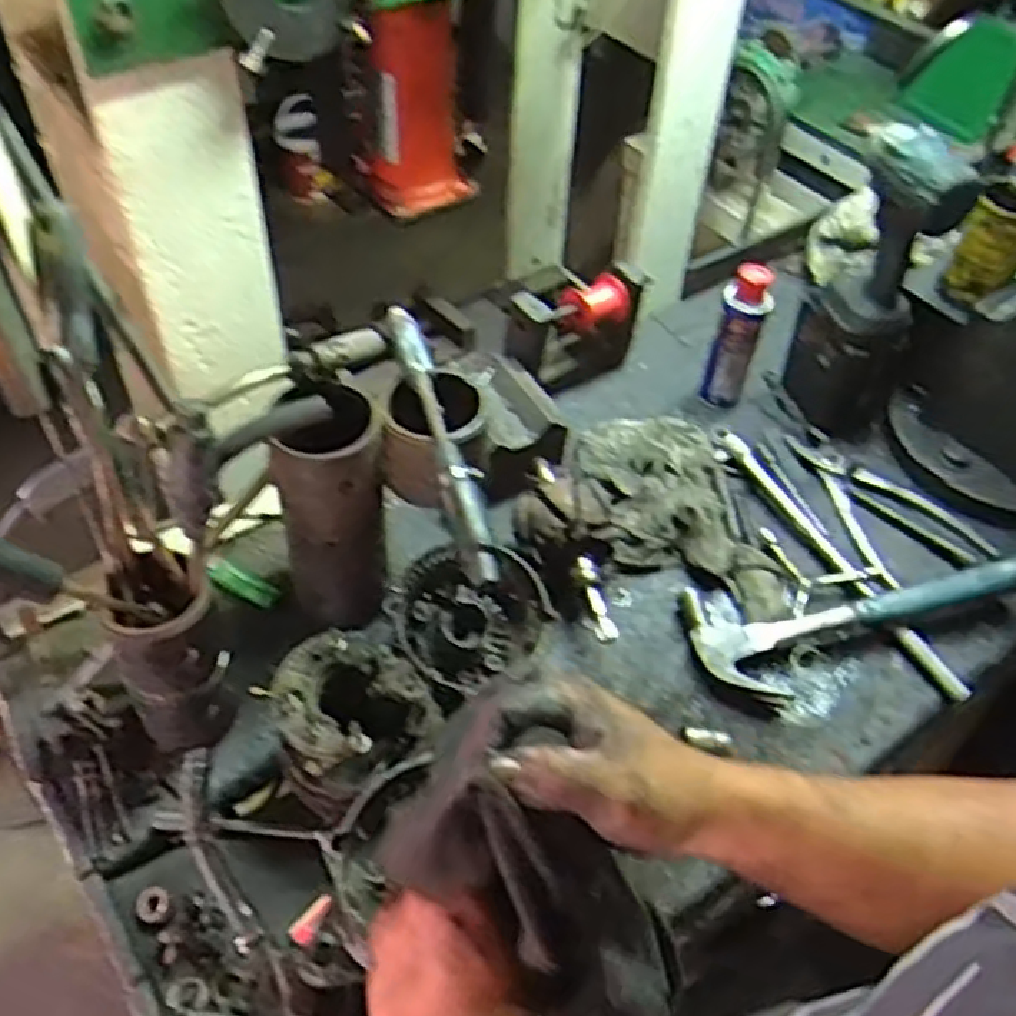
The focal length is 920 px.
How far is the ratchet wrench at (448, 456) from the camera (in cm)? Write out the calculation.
Edge pixels: (396, 306), (489, 583)
Physical span across the view ≈ 22.6 cm
Apparent span = √((489 - 396)² + (583 - 306)²) = 292 px
Distance from the camera = focal length × physical span / apparent span = 920 × 22.6 / 292 = 71.2 cm
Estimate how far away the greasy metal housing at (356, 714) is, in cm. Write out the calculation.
Edge pixels: (286, 781), (413, 667)
Physical span across the view ≈ 13.9 cm
Apparent span = √((413 - 286)² + (781 - 667)²) = 171 px
Distance from the camera = focal length × physical span / apparent span = 920 × 13.9 / 171 = 74.8 cm
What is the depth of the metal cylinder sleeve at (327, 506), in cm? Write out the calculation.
Edge pixels: (321, 382), (334, 627)
Physical span across the view ≈ 21.1 cm
Apparent span = √((334 - 321)² + (627 - 382)²) = 245 px
Distance from the camera = focal length × physical span / apparent span = 920 × 21.1 / 245 = 79.2 cm
